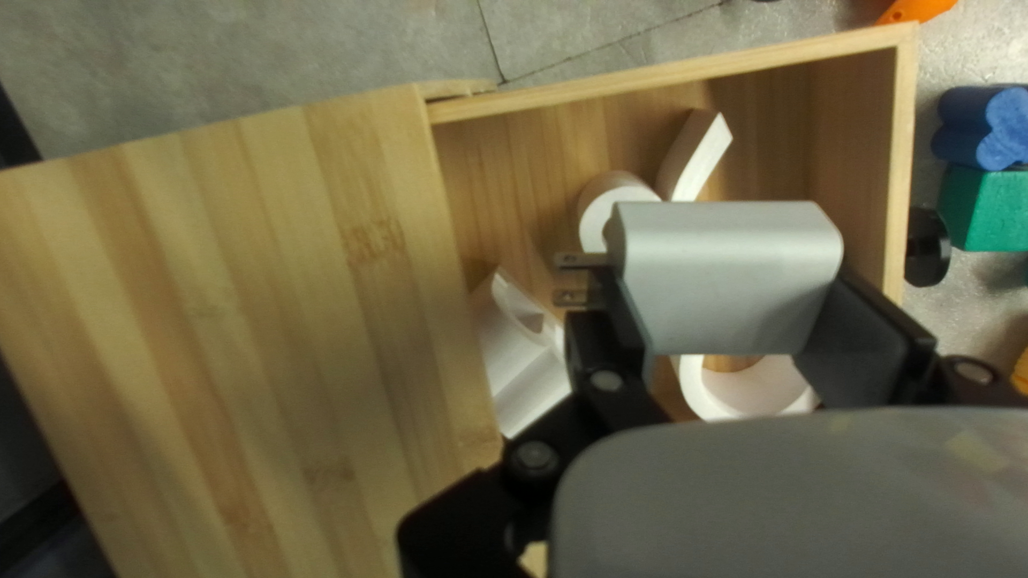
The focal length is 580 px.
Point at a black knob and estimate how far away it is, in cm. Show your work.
Location: (927, 246)
Endpoints: (925, 286), (932, 210)
Apparent size = sqrt((932 - 925)^2 + (286 - 210)^2) = 76 px
True size: about 2.9 cm
Depth = focal length * true size / apparent size = 580 * 2.9 / 76 = 22.1 cm
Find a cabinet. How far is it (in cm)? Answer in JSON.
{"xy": [246, 321], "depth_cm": 21.1}
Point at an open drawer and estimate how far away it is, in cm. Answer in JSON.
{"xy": [686, 73], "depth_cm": 17.1}
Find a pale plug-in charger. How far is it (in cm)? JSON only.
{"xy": [739, 252], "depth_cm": 13.4}
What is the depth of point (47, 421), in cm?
23.9
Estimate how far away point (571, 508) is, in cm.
7.4
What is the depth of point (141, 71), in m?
0.351
